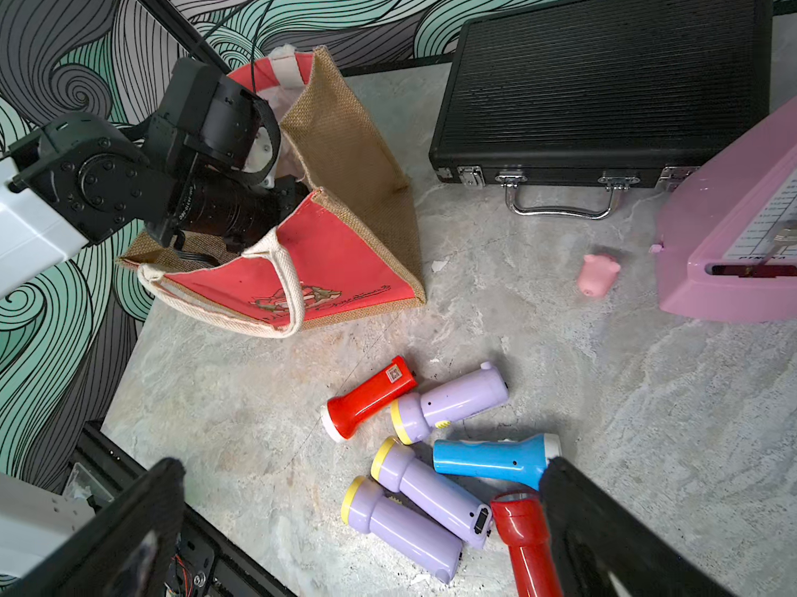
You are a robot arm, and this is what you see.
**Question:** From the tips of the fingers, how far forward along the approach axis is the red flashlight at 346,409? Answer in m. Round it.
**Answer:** about 0.25 m

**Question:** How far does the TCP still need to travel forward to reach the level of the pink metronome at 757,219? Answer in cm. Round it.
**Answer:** about 16 cm

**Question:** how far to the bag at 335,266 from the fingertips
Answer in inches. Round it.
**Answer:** about 11 in

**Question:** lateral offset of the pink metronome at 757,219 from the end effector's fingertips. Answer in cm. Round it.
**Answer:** right 26 cm

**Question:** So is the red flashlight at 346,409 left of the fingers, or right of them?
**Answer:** left

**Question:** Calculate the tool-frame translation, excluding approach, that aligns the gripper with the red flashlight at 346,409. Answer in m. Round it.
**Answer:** left 0.01 m, then down 0.23 m

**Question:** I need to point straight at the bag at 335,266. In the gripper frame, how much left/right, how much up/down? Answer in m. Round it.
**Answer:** left 0.02 m, then down 0.07 m

